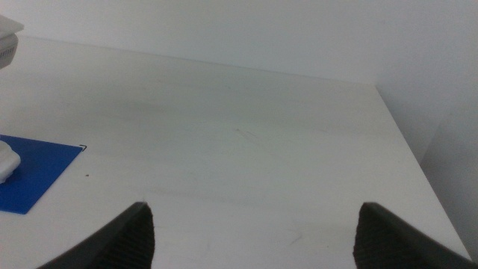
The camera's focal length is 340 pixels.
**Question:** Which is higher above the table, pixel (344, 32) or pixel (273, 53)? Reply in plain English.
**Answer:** It's pixel (344, 32).

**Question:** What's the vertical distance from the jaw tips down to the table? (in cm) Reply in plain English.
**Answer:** I'd estimate 14.5 cm.

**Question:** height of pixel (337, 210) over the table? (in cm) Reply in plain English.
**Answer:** Its height is 0.0 cm.

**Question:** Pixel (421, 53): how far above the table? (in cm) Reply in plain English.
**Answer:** It's 7.3 cm up.

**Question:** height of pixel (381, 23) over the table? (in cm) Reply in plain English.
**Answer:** Its height is 11.3 cm.

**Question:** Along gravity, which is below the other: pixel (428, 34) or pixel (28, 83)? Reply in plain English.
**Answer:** It's pixel (28, 83).

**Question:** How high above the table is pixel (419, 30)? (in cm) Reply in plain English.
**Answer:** Its height is 11.0 cm.

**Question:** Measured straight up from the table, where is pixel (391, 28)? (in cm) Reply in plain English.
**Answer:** It's 10.6 cm up.

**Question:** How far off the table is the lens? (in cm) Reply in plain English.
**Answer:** It's 23.5 cm up.

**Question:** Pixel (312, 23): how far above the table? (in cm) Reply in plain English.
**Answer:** Its height is 9.9 cm.

